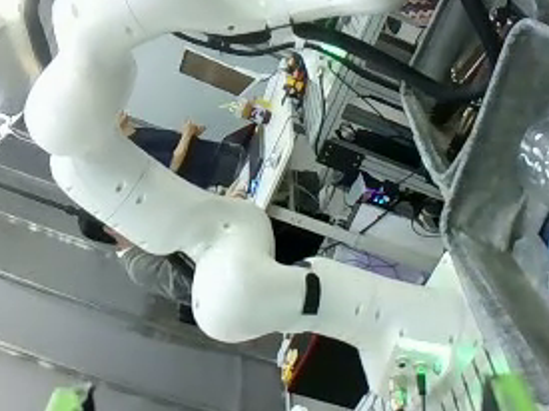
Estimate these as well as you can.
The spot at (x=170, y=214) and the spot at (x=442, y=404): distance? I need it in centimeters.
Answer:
46.2
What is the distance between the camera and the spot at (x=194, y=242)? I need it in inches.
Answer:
37.7
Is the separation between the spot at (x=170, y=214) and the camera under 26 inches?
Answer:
no
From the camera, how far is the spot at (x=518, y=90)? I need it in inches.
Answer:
24.3
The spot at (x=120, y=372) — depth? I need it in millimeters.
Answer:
3718
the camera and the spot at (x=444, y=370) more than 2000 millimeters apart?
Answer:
no
